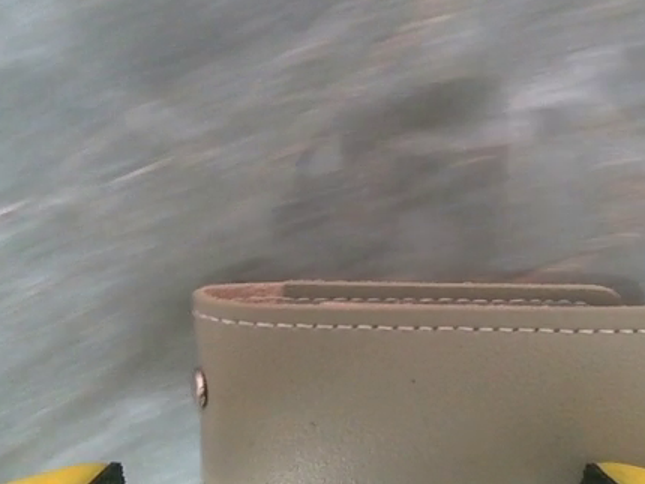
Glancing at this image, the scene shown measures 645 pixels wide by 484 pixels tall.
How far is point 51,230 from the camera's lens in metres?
0.110

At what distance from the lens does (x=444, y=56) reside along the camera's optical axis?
0.312 ft

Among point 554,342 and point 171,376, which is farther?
point 171,376

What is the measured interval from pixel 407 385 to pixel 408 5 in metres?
0.060

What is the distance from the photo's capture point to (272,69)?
10.0 centimetres

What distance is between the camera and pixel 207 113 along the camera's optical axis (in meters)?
0.103

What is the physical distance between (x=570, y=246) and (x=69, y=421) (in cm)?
10.0

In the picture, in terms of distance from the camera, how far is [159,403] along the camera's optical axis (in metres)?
0.113

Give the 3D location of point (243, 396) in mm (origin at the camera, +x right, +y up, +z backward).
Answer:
(-12, -25, -93)

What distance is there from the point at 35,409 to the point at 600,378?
0.105 m

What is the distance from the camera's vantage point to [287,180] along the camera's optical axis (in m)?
0.102

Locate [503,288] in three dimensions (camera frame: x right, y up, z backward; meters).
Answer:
(0.031, -0.008, -0.098)

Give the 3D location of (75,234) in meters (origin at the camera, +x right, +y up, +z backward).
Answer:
(-0.045, 0.001, -0.110)

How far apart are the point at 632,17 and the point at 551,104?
17mm

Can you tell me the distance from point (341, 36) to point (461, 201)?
3.4 cm

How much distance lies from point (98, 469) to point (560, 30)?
9.7 cm

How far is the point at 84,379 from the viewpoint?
11.4 centimetres

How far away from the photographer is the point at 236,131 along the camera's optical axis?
10.2cm

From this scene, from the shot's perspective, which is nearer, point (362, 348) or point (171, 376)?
point (362, 348)

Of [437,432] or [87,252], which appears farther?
[87,252]

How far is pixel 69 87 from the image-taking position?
10.6 centimetres
